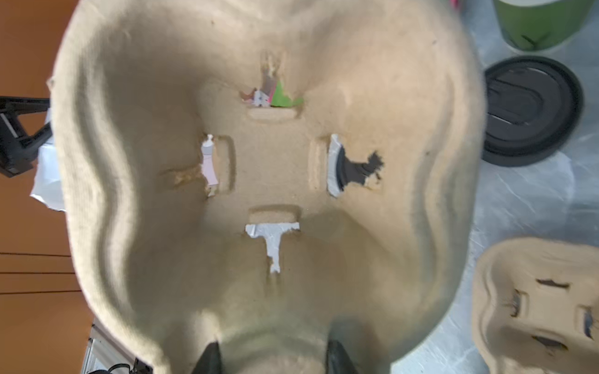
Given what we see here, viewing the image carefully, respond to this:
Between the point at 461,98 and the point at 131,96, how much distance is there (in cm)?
7.8

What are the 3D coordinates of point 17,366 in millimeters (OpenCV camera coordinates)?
(-578, 343, 592)

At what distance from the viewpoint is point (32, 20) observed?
0.564 m

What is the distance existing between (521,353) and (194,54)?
312mm

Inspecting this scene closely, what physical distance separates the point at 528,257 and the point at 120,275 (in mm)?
295

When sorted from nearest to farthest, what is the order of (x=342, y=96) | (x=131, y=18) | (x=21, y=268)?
1. (x=131, y=18)
2. (x=342, y=96)
3. (x=21, y=268)

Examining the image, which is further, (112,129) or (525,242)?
(525,242)

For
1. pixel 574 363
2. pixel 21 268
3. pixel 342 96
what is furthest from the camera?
pixel 21 268

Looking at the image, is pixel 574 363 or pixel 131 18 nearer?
pixel 131 18

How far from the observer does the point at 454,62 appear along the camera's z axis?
0.236 ft

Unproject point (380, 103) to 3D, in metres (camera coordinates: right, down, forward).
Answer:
(0.022, -0.022, 0.088)

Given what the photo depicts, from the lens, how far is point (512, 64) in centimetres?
29.4

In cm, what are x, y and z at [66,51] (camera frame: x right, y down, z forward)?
(-5.0, -2.7, 6.2)

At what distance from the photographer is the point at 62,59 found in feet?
0.205

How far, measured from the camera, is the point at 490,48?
0.359 metres

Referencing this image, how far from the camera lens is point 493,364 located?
0.839 ft

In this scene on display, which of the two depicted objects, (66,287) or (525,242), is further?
(66,287)

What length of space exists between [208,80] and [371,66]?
0.047 m

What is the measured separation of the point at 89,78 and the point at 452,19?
8.1 centimetres

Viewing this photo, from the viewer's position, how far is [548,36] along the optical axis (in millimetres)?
300

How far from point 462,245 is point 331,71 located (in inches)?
2.16

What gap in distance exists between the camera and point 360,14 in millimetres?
71

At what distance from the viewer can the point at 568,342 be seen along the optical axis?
26.4cm
